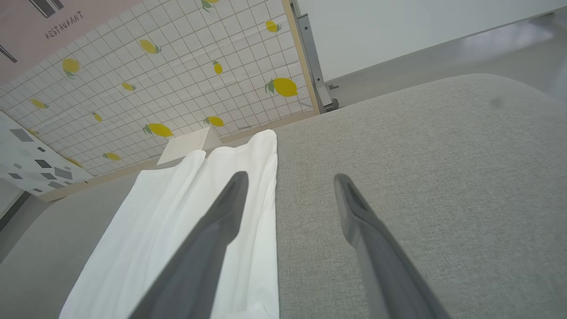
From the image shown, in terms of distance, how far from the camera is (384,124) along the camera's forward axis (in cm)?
31.1

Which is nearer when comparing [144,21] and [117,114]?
[144,21]

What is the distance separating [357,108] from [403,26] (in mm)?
703

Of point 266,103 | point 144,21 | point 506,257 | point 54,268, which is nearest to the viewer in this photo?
point 506,257

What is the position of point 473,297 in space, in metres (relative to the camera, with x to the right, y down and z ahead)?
(0.143, 0.105, 0.159)

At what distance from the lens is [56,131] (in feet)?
2.980

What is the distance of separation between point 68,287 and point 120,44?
709 millimetres

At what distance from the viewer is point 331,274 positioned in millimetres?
198

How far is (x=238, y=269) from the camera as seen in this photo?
8.91 inches

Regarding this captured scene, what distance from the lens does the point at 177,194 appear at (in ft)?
1.052

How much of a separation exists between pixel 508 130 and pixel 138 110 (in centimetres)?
104.7

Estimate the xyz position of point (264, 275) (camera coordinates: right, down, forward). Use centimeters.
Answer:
(-2.0, 11.4, 21.4)

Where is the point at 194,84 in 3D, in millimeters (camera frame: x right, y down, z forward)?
(-326, -273, 783)

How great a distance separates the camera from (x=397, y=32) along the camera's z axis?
2.735 feet

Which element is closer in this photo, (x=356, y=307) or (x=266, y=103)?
(x=356, y=307)

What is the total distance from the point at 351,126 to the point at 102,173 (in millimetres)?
1311

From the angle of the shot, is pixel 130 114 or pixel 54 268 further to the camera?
pixel 130 114

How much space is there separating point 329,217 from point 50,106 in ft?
3.851

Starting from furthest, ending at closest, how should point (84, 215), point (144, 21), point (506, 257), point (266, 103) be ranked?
point (266, 103)
point (144, 21)
point (84, 215)
point (506, 257)

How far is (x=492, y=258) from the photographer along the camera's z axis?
17.1 centimetres

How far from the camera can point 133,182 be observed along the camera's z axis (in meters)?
0.427

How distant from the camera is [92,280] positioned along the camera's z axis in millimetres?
274

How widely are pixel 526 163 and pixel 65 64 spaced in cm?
116.6
